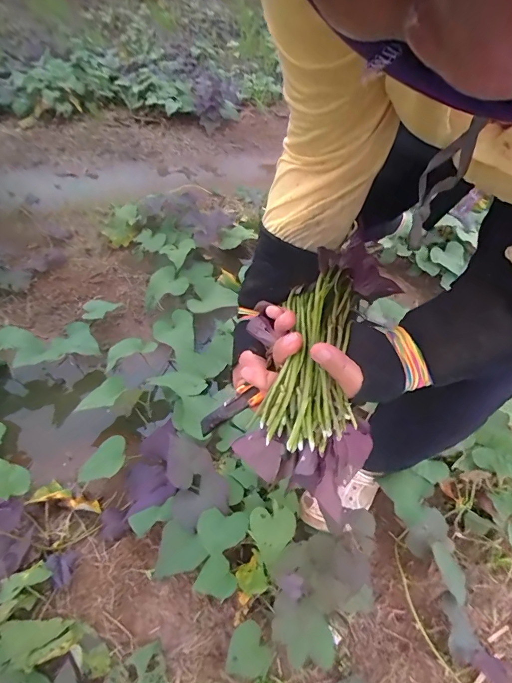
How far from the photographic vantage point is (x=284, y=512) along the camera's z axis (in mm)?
646

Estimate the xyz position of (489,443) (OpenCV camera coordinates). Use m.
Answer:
(0.455, 0.199, 0.766)

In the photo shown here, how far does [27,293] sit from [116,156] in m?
1.221

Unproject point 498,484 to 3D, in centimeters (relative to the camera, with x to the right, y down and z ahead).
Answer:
(49.0, 28.8, 79.4)

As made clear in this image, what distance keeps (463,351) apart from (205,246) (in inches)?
35.80

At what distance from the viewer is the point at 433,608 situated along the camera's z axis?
686mm

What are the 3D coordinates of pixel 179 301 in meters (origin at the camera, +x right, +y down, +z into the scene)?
(-0.224, -0.116, 1.147)

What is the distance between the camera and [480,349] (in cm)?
36.8

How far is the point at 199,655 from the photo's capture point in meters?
0.632

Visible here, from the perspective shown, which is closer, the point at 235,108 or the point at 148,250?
the point at 148,250

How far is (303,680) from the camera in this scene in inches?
24.44

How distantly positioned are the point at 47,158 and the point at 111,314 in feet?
4.288

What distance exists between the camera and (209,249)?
116.2 cm

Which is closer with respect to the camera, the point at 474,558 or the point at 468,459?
the point at 474,558

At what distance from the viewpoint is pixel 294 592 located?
542 mm

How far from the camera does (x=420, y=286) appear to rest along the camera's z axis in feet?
4.184

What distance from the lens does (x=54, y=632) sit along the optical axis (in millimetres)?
599

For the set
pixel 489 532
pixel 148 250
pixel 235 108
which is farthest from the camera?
pixel 235 108

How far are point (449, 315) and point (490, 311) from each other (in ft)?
0.118

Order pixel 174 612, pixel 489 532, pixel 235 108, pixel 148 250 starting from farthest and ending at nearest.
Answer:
1. pixel 235 108
2. pixel 148 250
3. pixel 489 532
4. pixel 174 612

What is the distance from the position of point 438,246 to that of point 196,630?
121.6 centimetres

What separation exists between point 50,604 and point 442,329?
728 millimetres

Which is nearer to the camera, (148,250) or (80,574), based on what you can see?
(80,574)
